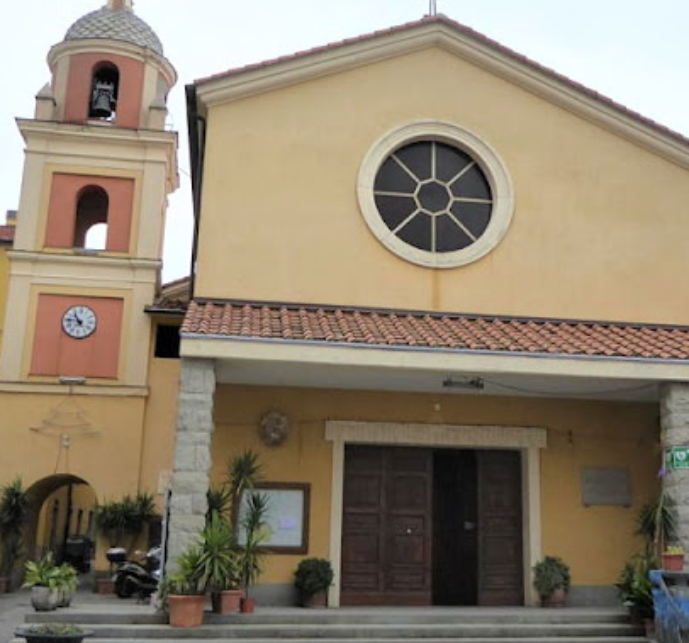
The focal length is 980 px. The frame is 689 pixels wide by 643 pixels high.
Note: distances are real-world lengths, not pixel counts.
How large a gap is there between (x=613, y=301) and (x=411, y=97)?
4388mm

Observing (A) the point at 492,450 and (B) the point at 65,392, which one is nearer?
(A) the point at 492,450

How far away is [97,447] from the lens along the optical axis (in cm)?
2378

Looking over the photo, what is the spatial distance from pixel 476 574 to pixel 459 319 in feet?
12.3

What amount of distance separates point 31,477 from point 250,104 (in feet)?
41.2

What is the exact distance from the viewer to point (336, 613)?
40.5ft

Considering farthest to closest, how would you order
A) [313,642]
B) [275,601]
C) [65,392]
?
[65,392], [275,601], [313,642]

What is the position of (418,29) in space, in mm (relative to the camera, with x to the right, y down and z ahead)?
(1144, -4531, 15013)

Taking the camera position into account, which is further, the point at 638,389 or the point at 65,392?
the point at 65,392

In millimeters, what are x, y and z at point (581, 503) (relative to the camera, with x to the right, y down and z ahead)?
(3507, 2688, 14375)

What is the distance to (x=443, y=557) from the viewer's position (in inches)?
567

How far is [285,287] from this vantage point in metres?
14.0

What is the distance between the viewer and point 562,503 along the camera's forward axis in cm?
1434

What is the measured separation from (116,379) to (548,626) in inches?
583

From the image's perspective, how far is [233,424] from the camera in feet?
45.4

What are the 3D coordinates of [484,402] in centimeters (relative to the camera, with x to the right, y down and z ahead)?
(208, 121, 1447)

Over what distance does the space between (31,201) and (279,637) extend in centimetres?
1659

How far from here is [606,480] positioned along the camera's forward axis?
14465 mm

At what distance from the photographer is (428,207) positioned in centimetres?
1474

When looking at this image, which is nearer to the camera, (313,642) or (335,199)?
(313,642)

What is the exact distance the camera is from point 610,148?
49.9 feet

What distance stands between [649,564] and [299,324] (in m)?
5.44

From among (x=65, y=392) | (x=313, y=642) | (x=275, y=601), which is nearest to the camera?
(x=313, y=642)
